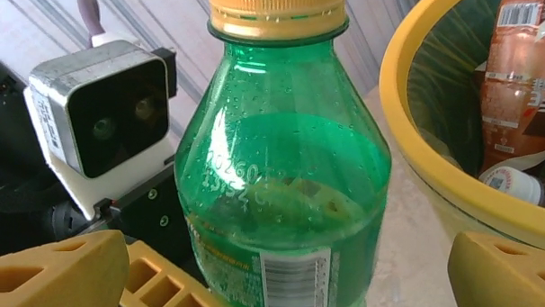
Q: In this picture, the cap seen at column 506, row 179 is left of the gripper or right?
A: right
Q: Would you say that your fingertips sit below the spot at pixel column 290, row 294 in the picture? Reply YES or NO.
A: NO
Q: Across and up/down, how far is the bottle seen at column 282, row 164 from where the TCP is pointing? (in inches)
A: 0.1 inches left, 0.8 inches up
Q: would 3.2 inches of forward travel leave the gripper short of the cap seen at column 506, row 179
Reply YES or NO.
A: YES
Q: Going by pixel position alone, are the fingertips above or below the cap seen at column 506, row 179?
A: below
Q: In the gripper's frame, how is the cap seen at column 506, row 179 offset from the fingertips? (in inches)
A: 5.1 inches right, 2.1 inches down, 4.1 inches forward
